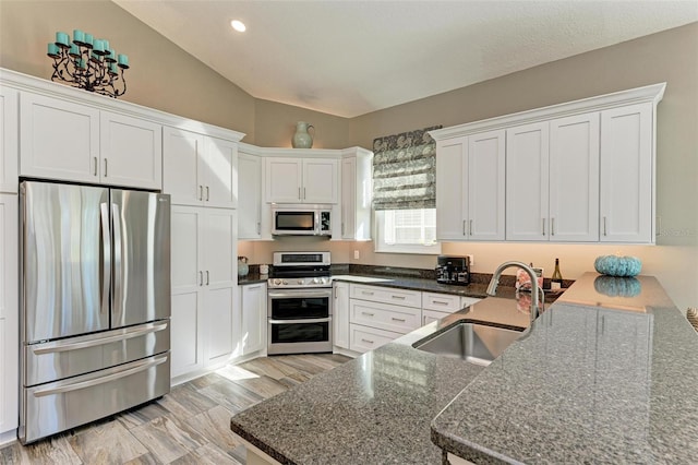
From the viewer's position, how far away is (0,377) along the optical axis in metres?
2.17

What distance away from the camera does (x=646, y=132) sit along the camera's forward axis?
237 cm

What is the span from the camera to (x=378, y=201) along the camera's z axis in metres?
4.18

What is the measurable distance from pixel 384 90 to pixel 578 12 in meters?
1.87

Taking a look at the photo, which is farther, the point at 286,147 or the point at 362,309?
the point at 286,147

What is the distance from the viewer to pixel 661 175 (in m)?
2.61

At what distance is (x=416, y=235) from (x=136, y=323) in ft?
9.68

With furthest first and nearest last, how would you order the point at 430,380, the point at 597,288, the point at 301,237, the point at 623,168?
the point at 301,237
the point at 623,168
the point at 597,288
the point at 430,380

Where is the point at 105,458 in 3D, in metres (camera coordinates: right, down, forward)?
(-1.55, 1.44, 2.12)

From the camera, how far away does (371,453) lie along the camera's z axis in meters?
0.72

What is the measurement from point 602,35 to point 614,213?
1.46 m

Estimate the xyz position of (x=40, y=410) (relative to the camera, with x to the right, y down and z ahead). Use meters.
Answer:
(-2.06, 1.19, 2.22)

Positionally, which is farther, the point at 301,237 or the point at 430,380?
the point at 301,237

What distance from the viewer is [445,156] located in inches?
132

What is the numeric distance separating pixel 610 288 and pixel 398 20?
2444mm

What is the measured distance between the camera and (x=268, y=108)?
177 inches

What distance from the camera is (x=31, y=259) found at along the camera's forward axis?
2.17 metres

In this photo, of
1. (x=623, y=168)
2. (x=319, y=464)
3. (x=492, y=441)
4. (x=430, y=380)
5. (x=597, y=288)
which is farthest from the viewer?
(x=623, y=168)

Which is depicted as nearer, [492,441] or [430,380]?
[492,441]

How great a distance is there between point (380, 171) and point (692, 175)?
2778 mm

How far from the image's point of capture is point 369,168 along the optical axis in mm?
4273

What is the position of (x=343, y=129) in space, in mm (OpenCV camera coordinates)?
(-83, -1427, 4609)

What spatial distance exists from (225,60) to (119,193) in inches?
81.2
